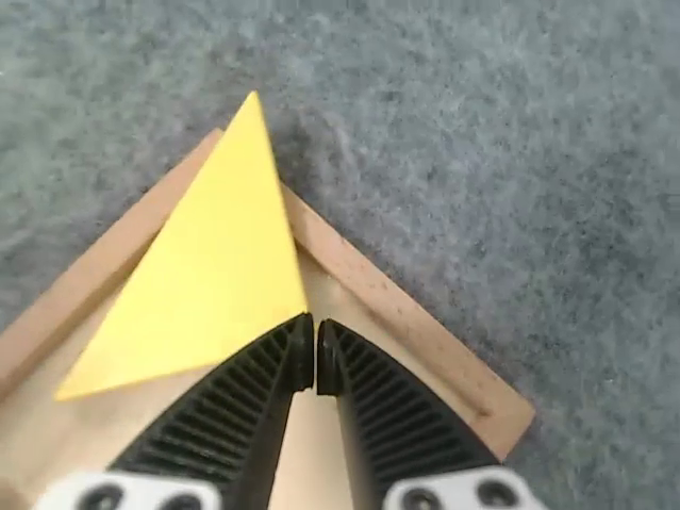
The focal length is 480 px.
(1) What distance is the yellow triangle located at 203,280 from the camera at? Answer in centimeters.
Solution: Looks like 12.7 cm.
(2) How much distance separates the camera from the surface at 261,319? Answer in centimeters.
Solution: It's roughly 12.7 cm from the lens.
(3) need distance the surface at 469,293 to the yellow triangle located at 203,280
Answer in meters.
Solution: Straight line: 0.079 m.
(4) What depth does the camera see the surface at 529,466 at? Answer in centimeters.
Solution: Somewhere near 14.3 cm.
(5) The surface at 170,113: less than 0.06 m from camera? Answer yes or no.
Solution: no
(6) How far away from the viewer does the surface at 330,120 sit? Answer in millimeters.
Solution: Around 155 mm.
